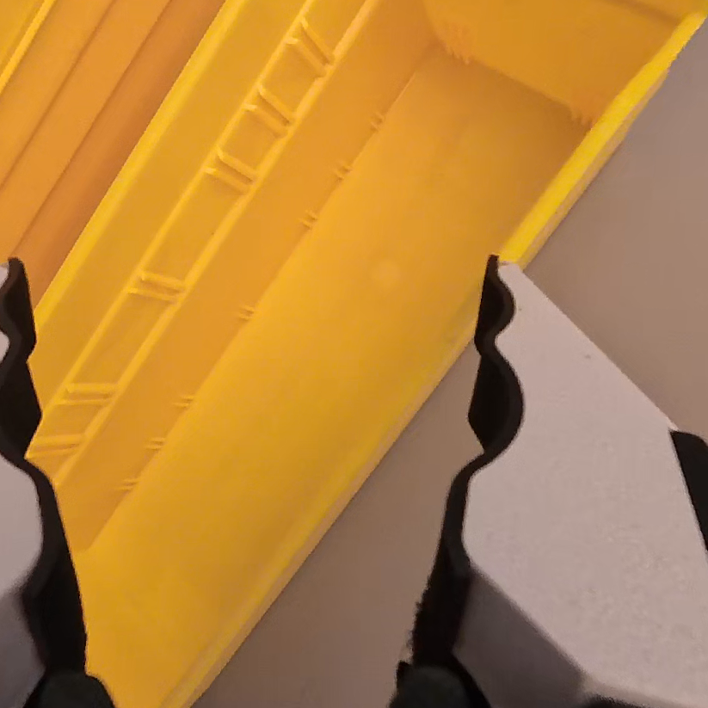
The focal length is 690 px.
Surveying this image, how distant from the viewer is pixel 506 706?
0.076m

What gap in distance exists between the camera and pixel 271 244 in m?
0.262

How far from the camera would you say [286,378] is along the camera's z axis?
0.918 ft

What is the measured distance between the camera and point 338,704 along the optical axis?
0.273m

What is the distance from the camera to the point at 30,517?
7.3 centimetres

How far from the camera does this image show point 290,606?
0.918ft

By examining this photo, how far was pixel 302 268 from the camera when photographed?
0.916 ft

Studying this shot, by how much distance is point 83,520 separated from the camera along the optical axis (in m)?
0.284
